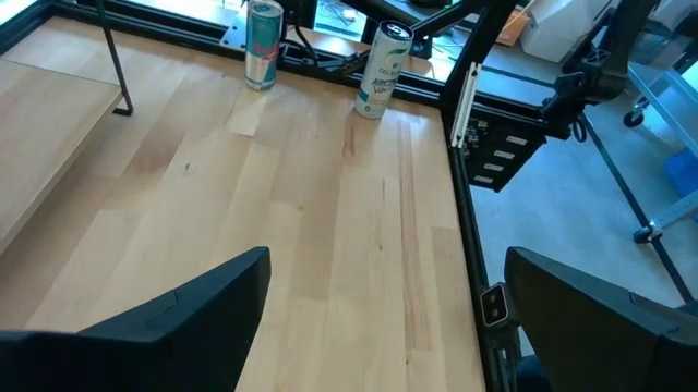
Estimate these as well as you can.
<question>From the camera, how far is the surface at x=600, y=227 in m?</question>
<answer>1.894 m.</answer>
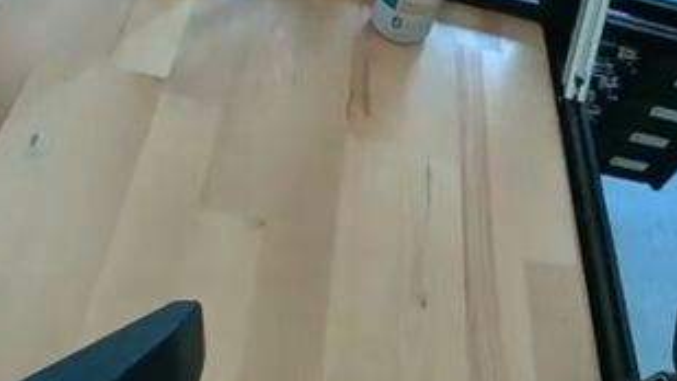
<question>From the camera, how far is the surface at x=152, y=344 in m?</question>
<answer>0.088 m.</answer>
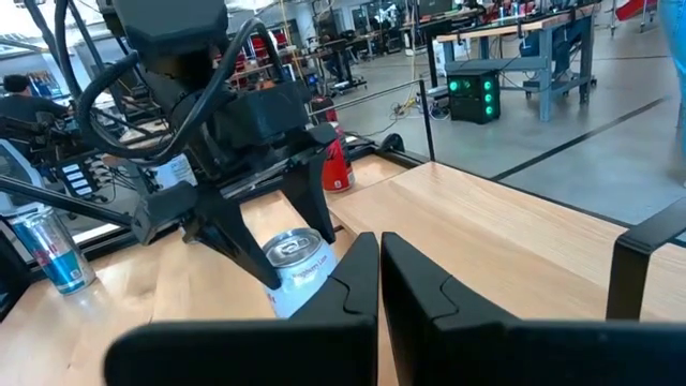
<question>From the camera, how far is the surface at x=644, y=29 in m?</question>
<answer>4.725 m.</answer>
